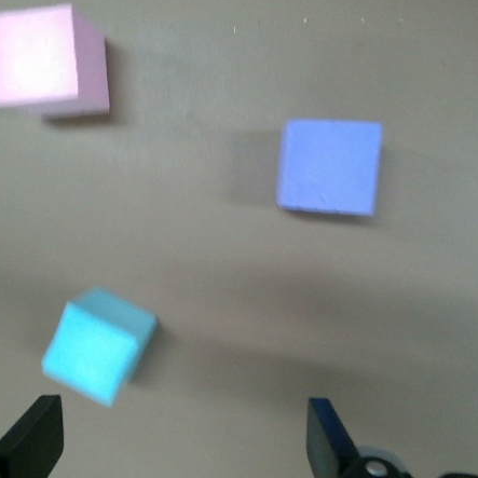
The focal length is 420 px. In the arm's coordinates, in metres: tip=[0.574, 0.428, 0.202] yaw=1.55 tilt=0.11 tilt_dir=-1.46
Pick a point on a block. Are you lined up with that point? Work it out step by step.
Block: pixel (46, 51)
Going straight down, the gripper lands at: (228, 291)
Offset right in the image ≈ -0.123 m
Offset up in the image ≈ 0.188 m
Image right, in the arm's axes = (cos(yaw), sin(yaw)) = (cos(1.55), sin(1.55)) = (0.021, 1.000)
Image up, in the arm's axes = (-sin(yaw), cos(yaw)) = (-1.000, 0.021)
Move = offset right · image right + offset up · image up = -0.123 · (0.021, 1.000) + 0.188 · (-1.000, 0.021) = (-0.191, -0.119) m
Goal = tip + move = (0.574, 0.428) + (-0.191, -0.119) = (0.383, 0.309) m
Distance to move = √((-0.191)² + (-0.119)²) = 0.225 m
Lined up (within 0.02 m)? 0.225 ≥ 0.02, so no
